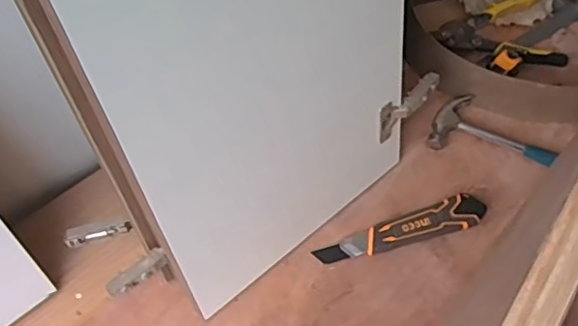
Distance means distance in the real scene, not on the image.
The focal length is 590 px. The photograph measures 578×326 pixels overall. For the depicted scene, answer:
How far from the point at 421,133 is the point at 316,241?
0.769 ft

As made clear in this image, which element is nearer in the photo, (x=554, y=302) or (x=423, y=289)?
(x=554, y=302)

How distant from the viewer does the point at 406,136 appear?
856mm

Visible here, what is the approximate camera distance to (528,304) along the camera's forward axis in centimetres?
24.9

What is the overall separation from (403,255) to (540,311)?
19.96 inches

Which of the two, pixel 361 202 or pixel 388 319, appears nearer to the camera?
pixel 388 319

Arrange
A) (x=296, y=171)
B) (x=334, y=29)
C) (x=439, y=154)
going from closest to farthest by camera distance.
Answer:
1. (x=334, y=29)
2. (x=296, y=171)
3. (x=439, y=154)

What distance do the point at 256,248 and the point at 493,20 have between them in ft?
1.784

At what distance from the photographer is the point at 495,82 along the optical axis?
82.4 cm

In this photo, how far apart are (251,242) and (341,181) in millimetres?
140

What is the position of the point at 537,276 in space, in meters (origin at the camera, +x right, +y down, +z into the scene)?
(0.108, 0.049, 0.256)

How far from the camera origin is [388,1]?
631 mm

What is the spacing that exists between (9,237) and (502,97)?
66.8 centimetres

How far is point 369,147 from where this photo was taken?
0.751 metres

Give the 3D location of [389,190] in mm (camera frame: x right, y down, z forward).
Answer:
(136, 37, 800)

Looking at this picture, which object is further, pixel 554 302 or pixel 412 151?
pixel 412 151

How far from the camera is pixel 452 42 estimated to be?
0.914 metres

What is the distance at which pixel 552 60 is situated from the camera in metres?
0.904

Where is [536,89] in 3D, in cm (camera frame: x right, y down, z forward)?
(33.9, -10.0, 81.2)

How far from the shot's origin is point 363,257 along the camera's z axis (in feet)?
2.420

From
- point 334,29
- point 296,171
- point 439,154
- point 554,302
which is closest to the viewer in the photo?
point 554,302

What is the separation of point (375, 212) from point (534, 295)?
0.529 m

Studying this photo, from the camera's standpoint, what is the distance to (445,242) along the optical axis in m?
0.764
